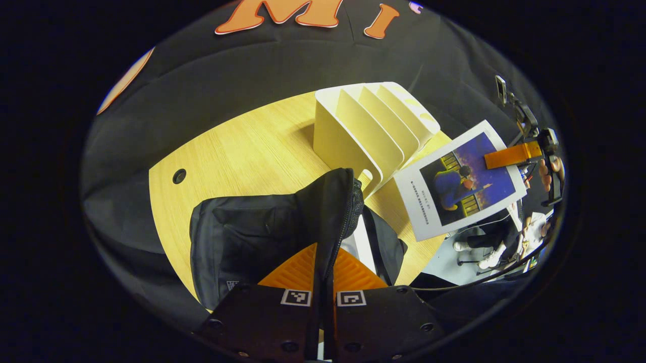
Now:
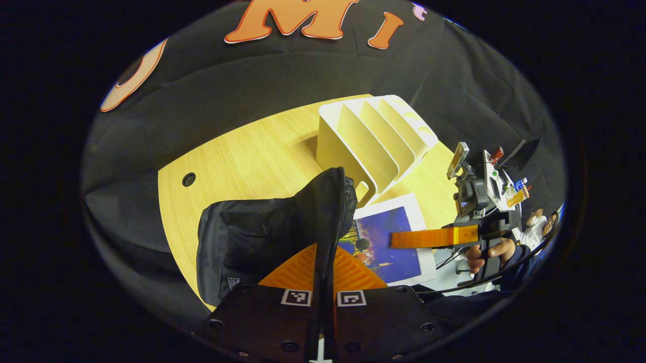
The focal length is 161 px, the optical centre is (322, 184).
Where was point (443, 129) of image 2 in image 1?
[441, 118]
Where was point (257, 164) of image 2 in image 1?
[250, 156]
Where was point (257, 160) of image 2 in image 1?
[250, 151]
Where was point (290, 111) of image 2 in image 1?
[284, 101]
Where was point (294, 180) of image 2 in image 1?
[291, 171]
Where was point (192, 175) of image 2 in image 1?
[182, 172]
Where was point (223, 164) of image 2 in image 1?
[215, 158]
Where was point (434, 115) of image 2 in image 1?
[432, 104]
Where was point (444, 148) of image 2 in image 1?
[444, 136]
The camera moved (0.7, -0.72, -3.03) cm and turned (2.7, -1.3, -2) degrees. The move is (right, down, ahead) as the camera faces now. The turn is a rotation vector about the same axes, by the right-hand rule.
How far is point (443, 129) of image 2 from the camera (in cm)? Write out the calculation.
Same point in image 1: (441, 118)
Lens distortion: too large to triangulate
Depth by eye ≈ 92.0 cm
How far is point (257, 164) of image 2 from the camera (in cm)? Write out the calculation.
Same point in image 1: (250, 156)
Lens distortion: too large to triangulate
Depth by eye ≈ 42.2 cm
